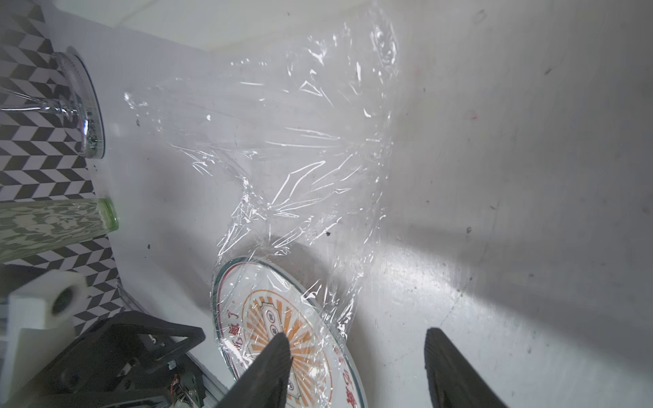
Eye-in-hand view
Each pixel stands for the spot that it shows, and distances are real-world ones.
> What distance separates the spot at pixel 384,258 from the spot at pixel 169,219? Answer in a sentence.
A straight line from the spot at pixel 384,258 to the spot at pixel 169,219 would be 27.2 cm long.
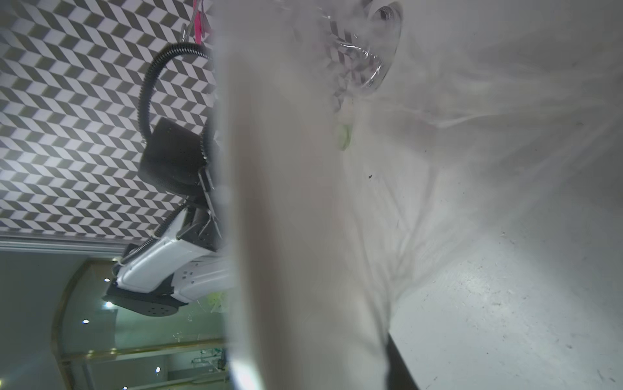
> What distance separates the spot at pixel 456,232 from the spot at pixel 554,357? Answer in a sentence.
A straight line from the spot at pixel 456,232 to the spot at pixel 554,357 would be 10.4 cm long.
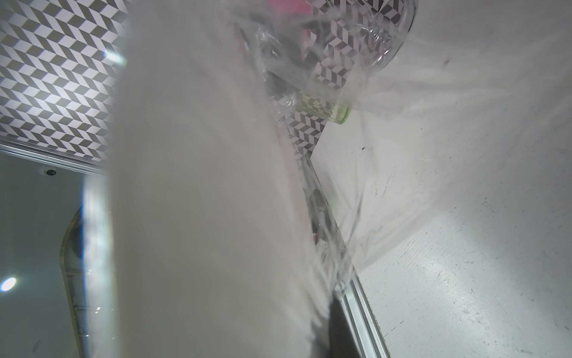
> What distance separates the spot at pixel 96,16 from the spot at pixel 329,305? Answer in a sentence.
A straight line from the spot at pixel 96,16 to the spot at pixel 329,305 would be 66.8 cm long.
